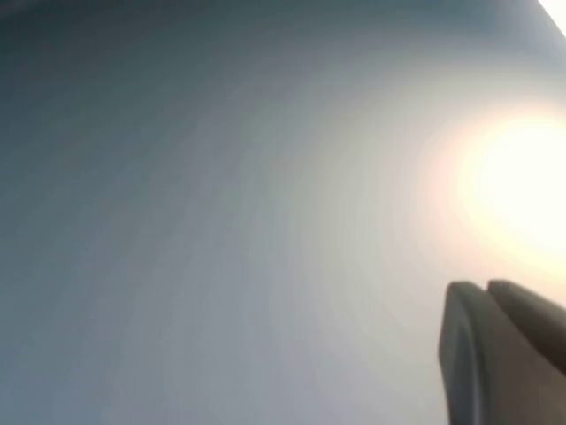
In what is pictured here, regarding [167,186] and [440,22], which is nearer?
[167,186]

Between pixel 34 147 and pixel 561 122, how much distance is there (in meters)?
0.82

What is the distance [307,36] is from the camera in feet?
3.02

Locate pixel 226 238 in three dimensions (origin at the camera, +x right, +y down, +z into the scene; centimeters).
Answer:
(-6.8, 2.8, 74.7)

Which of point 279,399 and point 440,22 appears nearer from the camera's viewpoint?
point 279,399

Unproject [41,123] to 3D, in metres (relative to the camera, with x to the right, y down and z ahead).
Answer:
(-0.353, -0.143, 0.809)

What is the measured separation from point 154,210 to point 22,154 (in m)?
0.21

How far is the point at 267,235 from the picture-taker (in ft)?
2.47

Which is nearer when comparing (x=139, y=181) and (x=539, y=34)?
(x=139, y=181)

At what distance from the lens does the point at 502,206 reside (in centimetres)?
79.2

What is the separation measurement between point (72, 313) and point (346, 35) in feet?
2.07

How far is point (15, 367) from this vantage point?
66.2 centimetres

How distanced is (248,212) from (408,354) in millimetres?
289

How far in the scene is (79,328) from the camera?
26.99 inches

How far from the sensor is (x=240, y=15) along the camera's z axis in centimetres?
93.4

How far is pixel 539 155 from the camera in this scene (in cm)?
83.4

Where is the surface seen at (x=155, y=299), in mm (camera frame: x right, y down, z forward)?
(-159, 108, 707)

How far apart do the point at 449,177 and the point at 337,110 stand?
0.668 feet

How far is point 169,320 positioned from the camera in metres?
0.70

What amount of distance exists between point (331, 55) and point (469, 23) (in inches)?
10.53

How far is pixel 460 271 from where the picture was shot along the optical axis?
2.448 ft
